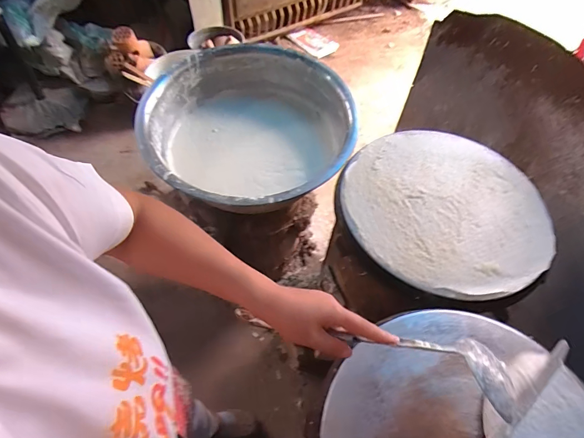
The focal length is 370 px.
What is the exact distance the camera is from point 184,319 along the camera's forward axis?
1.47 m

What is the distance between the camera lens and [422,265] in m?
0.59

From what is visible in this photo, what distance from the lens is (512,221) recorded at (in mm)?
656

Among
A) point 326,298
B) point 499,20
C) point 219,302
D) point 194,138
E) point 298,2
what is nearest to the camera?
point 326,298

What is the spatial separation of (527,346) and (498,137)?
0.67m

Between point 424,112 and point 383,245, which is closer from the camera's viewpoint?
point 383,245

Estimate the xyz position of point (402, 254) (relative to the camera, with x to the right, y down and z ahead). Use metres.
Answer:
(0.184, 0.059, 0.607)

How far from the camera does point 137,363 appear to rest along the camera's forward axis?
0.992 feet

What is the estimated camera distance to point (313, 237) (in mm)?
1581

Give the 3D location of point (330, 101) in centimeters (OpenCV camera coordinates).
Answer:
(11.1, -34.1, 106.7)

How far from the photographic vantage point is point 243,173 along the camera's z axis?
101.0 centimetres

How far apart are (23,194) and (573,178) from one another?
96.3 cm

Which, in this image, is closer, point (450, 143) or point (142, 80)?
point (450, 143)

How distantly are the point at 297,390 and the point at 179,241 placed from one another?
3.495 ft

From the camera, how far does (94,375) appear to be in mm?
258

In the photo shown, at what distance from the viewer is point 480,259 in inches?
23.94

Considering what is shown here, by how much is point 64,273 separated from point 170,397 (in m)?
0.16

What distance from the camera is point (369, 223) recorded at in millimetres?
640

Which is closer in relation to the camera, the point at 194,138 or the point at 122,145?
the point at 194,138

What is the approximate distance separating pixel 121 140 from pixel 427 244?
83.25 inches

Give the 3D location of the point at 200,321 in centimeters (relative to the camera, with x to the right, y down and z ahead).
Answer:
(-36.6, 41.1, 146.6)

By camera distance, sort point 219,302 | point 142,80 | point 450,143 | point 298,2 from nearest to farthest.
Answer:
point 450,143, point 142,80, point 219,302, point 298,2

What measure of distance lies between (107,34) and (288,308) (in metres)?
2.55
